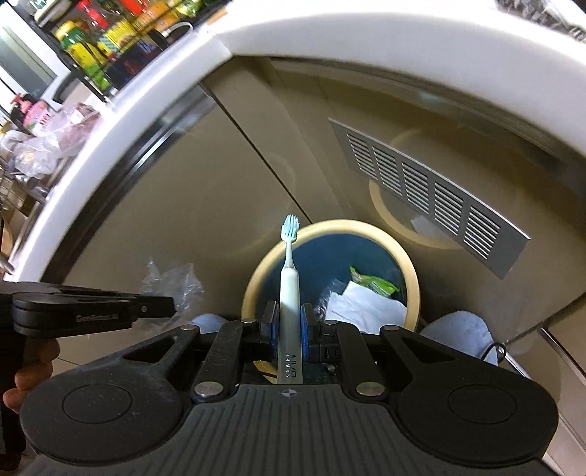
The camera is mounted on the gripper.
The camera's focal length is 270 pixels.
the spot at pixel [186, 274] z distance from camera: 43 cm
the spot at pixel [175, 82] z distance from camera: 25 cm
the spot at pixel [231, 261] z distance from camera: 46 cm
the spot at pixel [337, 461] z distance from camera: 4 cm
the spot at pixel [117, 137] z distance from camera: 25 cm
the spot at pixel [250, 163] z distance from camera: 38 cm
